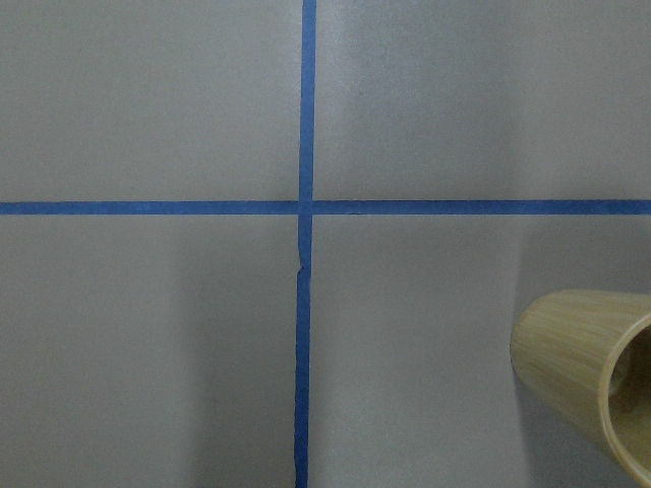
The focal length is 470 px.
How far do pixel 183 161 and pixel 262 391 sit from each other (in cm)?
17.8

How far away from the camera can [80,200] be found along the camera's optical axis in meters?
0.355

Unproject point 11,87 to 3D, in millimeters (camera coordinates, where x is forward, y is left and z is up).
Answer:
(365, 245, 120)

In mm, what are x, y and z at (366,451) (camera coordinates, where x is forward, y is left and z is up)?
(327, -28, -146)

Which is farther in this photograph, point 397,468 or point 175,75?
point 175,75

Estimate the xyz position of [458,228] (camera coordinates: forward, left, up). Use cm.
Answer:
(32.7, -9.1, 1.0)

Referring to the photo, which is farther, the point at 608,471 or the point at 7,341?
the point at 7,341

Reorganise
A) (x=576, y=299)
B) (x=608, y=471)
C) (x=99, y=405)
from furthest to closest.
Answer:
1. (x=99, y=405)
2. (x=608, y=471)
3. (x=576, y=299)

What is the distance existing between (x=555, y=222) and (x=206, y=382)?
0.270 metres

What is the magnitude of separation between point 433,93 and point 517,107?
0.191ft

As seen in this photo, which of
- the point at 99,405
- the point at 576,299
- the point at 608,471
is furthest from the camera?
the point at 99,405

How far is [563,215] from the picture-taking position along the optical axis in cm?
32.1

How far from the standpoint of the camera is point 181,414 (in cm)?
34.1

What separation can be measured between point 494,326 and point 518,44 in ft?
0.648

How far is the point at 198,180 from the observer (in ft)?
1.138

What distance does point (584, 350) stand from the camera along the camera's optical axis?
231 millimetres

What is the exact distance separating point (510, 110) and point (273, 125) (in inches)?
6.59

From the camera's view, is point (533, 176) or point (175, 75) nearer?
point (533, 176)

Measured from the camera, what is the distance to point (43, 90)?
36.2cm

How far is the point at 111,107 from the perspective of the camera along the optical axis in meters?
0.356

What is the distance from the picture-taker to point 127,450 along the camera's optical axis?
34.4 cm

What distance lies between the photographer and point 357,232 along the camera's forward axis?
0.334 m

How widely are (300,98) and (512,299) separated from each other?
206 millimetres
